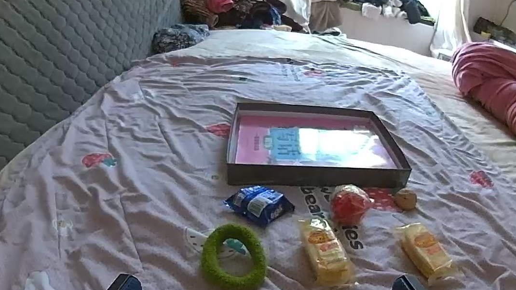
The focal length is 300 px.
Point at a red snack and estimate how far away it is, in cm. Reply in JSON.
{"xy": [350, 202], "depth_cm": 36.5}
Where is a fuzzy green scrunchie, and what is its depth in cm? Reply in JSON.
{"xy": [235, 285], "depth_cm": 28.9}
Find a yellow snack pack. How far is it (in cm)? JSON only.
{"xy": [419, 243], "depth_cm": 32.1}
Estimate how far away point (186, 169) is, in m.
0.472
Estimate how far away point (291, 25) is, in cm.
210.8
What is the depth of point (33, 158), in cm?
44.2
